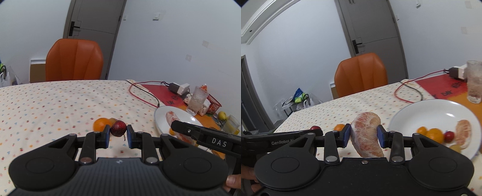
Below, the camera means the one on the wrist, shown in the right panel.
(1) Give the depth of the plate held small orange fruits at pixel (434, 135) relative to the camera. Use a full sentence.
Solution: Looking through the camera, the plate held small orange fruits at pixel (434, 135) is about 17.0 centimeters away.
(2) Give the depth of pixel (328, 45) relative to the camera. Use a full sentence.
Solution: Looking through the camera, pixel (328, 45) is about 168.0 centimeters away.
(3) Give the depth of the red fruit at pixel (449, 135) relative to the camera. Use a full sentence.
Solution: Looking through the camera, the red fruit at pixel (449, 135) is about 16.4 centimeters away.
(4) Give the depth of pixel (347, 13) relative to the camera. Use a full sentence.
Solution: Looking through the camera, pixel (347, 13) is about 144.6 centimeters away.
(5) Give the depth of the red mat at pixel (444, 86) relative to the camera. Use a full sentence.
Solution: Looking through the camera, the red mat at pixel (444, 86) is about 39.1 centimeters away.
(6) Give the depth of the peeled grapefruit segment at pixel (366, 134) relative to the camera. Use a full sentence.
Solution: Looking through the camera, the peeled grapefruit segment at pixel (366, 134) is about 12.1 centimeters away.
